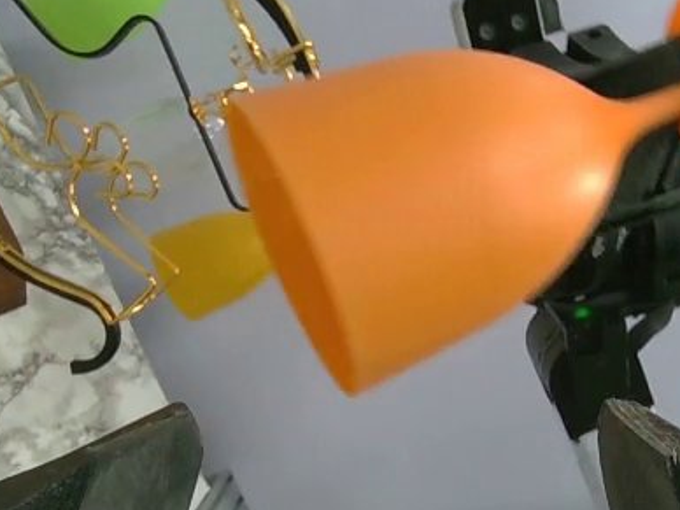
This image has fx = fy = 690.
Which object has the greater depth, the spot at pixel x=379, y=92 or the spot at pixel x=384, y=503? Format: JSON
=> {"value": "spot at pixel x=384, y=503"}
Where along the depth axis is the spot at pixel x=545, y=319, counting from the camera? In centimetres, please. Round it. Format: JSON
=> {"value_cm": 42}
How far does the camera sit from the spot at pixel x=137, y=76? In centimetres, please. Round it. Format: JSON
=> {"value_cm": 76}
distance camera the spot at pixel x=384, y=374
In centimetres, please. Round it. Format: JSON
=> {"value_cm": 16}
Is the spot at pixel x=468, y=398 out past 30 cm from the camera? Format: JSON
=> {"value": true}
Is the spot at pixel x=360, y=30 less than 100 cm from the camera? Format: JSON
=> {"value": true}
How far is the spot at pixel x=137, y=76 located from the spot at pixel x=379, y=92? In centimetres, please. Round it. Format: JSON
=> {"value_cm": 65}
